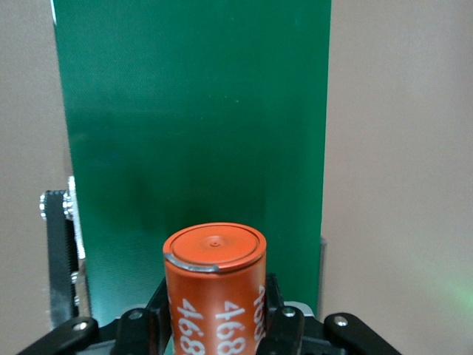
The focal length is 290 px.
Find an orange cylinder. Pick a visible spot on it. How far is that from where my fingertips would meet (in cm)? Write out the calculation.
Where the fingertips would meet: pixel (220, 289), depth: about 16.4 cm
Orange cylinder: pixel (214, 260), depth: about 11.6 cm
Ahead = object depth - fingertip depth = 11.6 - 16.4 = -4.8 cm
Right of the fingertips: about 0.1 cm
Down from the fingertips: about -3.0 cm
Straight-line distance = sqrt(ahead^2 + right^2 + down^2) = sqrt((-4.8)^2 + 0.1^2 + (-3.0)^2) = 5.7 cm
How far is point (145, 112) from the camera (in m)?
0.15
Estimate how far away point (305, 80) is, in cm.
17.1
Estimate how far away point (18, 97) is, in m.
0.19
